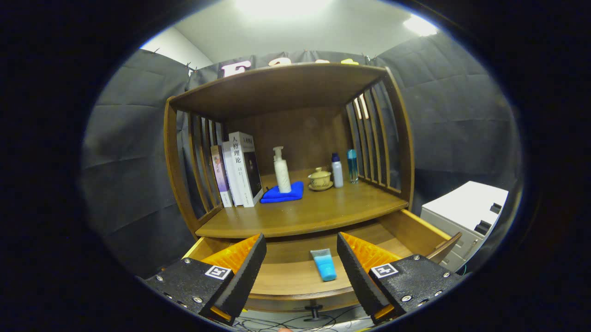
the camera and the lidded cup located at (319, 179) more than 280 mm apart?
yes
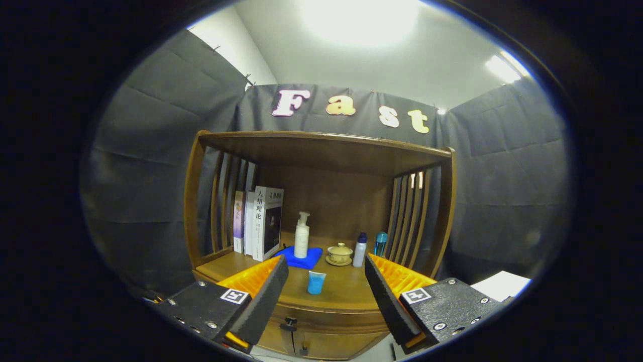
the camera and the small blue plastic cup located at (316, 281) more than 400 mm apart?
no
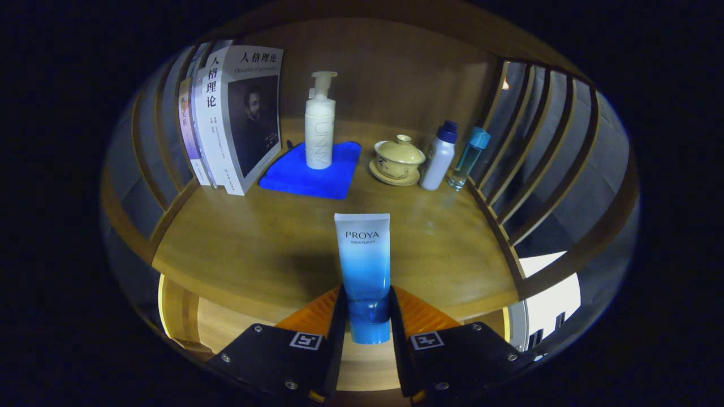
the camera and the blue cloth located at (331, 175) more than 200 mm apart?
yes
